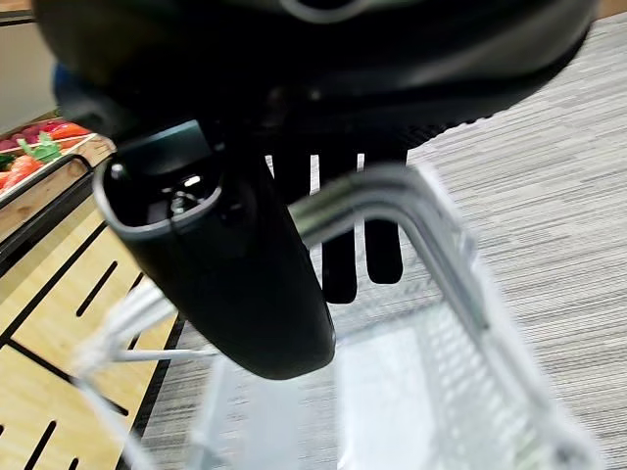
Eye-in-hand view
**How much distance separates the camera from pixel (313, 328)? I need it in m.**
About 0.072 meters

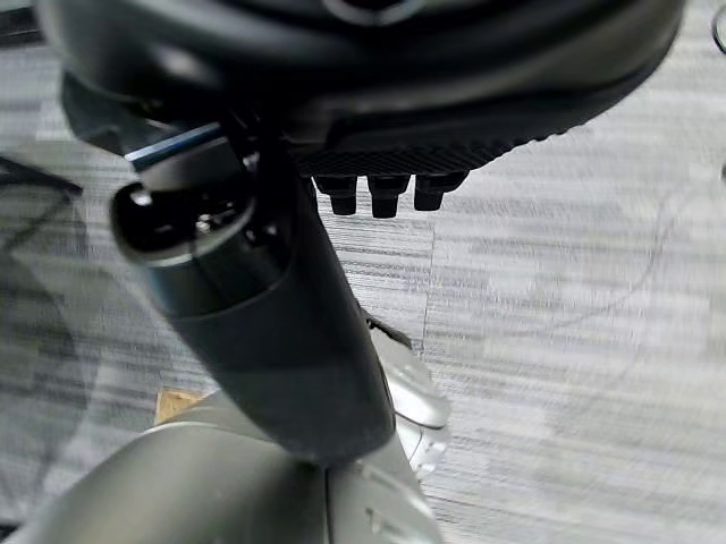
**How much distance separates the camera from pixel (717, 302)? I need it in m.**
About 0.538 meters

